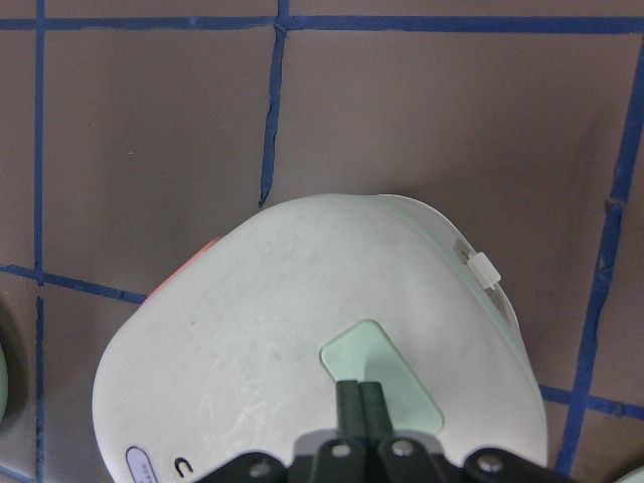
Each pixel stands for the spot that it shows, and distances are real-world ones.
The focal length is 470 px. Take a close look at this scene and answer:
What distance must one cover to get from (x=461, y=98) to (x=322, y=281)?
8.10 inches

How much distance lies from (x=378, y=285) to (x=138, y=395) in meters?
0.12

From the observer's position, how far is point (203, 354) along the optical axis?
18.1 cm

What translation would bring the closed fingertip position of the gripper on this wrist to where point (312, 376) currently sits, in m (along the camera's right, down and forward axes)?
(-0.016, -0.011, 0.006)

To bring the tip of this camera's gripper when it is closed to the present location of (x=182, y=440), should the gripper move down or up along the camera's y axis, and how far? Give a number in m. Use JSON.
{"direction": "down", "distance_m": 0.022}

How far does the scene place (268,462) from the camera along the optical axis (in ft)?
0.35

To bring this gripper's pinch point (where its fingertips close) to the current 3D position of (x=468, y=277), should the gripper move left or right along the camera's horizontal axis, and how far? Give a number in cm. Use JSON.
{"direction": "right", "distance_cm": 4.4}

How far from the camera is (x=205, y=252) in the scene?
193 mm

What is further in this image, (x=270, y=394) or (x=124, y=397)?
(x=124, y=397)

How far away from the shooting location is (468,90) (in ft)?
1.01

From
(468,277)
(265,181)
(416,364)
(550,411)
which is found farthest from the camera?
(265,181)

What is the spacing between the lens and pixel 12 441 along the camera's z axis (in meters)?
0.51

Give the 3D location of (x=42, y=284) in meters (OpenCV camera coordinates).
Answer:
(-0.287, 0.046, 0.466)

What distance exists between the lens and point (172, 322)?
18.6 cm

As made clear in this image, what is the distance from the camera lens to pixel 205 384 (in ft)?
0.59

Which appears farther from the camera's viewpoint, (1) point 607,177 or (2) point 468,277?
(1) point 607,177

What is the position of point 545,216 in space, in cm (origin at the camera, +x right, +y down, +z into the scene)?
(14.2, -1.4, 30.3)

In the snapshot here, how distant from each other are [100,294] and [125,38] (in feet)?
0.76

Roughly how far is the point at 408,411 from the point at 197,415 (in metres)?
0.08

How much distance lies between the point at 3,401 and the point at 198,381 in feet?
1.42

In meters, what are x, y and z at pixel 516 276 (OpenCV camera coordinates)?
(0.127, 0.025, 0.313)

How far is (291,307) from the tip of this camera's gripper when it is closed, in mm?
43

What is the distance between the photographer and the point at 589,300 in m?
0.30

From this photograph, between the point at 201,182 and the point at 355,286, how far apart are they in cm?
26.3

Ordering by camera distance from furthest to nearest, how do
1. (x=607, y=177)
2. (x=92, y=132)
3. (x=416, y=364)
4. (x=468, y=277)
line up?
(x=92, y=132), (x=607, y=177), (x=468, y=277), (x=416, y=364)

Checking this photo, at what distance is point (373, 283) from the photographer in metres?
0.16

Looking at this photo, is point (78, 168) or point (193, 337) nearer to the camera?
point (193, 337)
